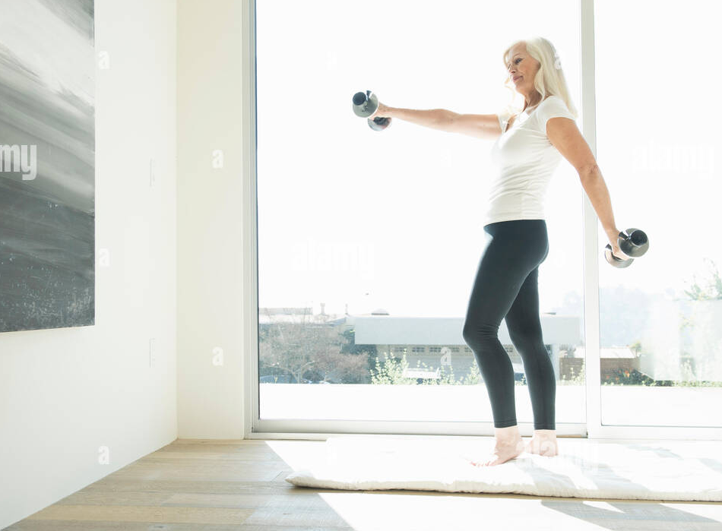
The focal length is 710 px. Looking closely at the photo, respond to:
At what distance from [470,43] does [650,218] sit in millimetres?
1061

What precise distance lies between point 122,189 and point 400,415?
1.48 metres

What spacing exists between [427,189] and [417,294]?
46cm

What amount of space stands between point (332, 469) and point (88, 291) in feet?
3.17

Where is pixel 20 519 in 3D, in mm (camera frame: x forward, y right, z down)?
(1818, -902, 675)

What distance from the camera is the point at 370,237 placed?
310 centimetres

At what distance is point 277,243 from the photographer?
3146mm

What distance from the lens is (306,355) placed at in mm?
3097

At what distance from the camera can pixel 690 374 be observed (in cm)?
294

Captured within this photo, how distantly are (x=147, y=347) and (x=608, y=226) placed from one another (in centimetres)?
174

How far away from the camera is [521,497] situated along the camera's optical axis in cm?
208

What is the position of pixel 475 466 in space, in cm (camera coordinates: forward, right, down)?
(232, 37, 66)

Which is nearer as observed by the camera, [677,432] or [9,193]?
[9,193]

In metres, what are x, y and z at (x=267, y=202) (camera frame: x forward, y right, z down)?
(3.17, -0.42, -0.28)

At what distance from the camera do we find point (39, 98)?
1.94 meters

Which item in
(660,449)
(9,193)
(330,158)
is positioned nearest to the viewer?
(9,193)

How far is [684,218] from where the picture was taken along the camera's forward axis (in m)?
2.99

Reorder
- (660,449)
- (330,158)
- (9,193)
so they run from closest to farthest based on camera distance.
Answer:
1. (9,193)
2. (660,449)
3. (330,158)

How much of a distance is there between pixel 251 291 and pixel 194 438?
2.25 feet

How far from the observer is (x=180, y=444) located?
2892 mm

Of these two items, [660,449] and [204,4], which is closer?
[660,449]

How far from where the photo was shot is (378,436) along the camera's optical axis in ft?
9.56

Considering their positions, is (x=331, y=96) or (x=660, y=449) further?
(x=331, y=96)
